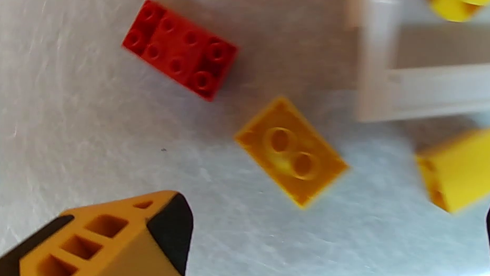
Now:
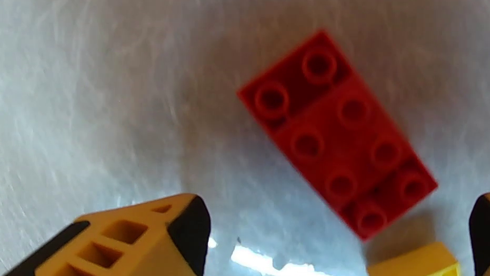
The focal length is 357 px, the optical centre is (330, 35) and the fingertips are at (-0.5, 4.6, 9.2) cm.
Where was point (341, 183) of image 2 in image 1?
[177, 65]
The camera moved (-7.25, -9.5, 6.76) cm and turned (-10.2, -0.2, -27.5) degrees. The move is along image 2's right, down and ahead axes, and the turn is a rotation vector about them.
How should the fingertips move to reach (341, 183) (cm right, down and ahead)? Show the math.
In image 1: (177, 65)
Lens distortion: small
Without the rotation = (177, 65) rotated by (10.2, 0.2, 27.5) degrees = (194, -72)
Disparity in y = -72 - 183 = -255 px
Pixels from centre = -72 - 35 = -107 px
Depth = (focal length * move down - pixels from centre * move ahead) / disparity = (357 * (-9.5) - (-107) * 6.76) / (-255) = (-3391.5 - (-723.32)) / (-255) = -2668.18 / (-255) = 10.5 cm
Right of the camera ~ 0.4 cm
Down from the camera ~ 4.6 cm
From the fingertips = (right, down, depth) - fingertips = (0.4, 4.6, 10.5) - (-0.5, 4.6, 9.2) = (0.9, 0.0, 1.3) cm
Between the fingers? maybe
